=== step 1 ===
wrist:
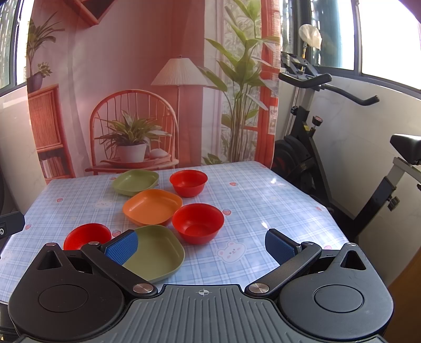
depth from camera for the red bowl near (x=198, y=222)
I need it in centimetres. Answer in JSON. {"result_cm": 49.4}
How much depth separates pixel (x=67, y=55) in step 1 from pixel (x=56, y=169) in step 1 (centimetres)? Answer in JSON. {"result_cm": 24.4}
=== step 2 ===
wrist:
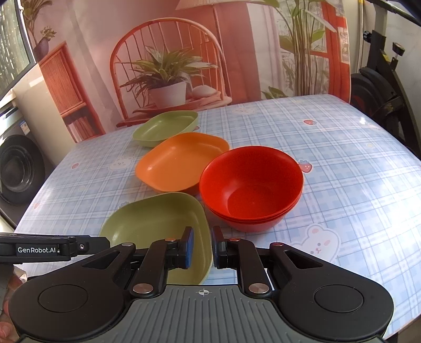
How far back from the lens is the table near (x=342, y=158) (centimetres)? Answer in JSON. {"result_cm": 28.5}
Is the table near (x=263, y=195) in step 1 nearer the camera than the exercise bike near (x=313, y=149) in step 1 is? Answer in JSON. {"result": true}
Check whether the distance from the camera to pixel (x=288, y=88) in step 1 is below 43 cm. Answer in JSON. {"result": false}
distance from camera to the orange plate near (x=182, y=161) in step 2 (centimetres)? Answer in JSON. {"result_cm": 36.8}
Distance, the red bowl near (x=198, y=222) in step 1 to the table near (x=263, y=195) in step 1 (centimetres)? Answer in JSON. {"result_cm": 25.8}
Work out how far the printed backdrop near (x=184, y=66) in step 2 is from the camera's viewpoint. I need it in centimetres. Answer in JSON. {"result_cm": 60.4}
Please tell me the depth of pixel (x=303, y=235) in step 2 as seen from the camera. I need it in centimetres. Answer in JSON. {"result_cm": 21.1}
